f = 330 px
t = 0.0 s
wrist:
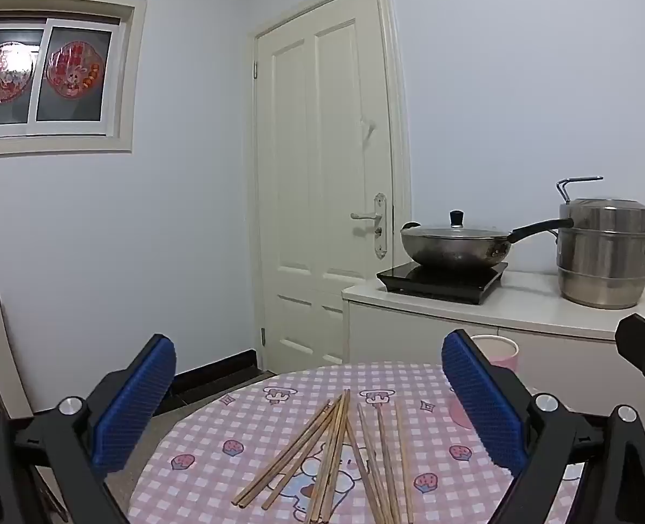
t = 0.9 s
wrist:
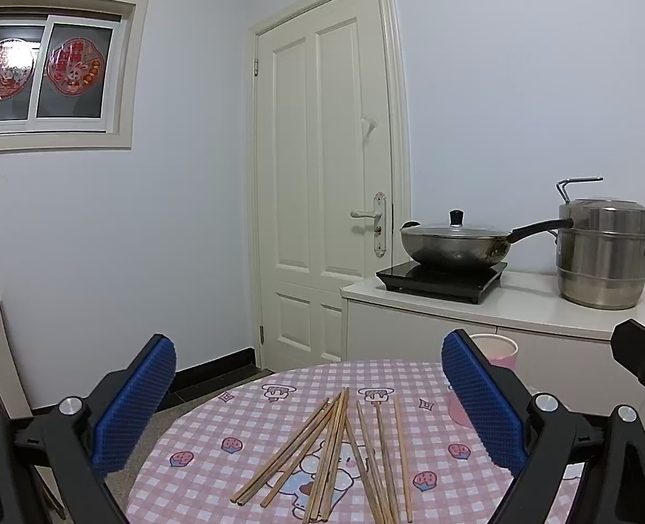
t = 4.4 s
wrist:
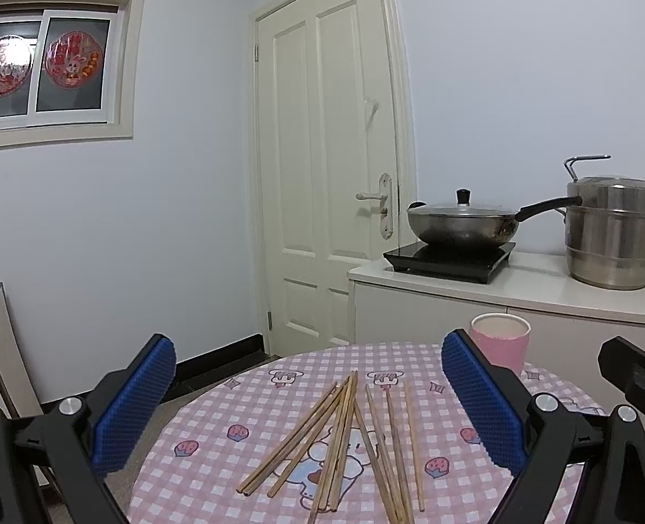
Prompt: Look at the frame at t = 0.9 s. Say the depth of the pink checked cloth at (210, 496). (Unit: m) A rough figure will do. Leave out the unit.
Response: 0.3

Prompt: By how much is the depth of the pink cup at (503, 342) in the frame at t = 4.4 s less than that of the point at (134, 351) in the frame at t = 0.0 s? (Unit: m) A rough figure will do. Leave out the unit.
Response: 1.1

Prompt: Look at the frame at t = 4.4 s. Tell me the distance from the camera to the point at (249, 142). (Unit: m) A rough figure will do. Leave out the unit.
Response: 1.7

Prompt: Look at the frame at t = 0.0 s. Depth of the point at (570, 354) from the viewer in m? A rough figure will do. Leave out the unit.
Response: 0.5

